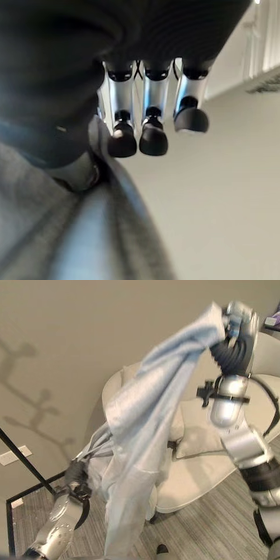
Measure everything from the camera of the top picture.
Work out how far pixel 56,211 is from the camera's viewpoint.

8.3 cm

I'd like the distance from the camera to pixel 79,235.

7.8 cm

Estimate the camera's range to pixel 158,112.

15.7 cm

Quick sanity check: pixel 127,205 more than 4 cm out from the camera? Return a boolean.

True

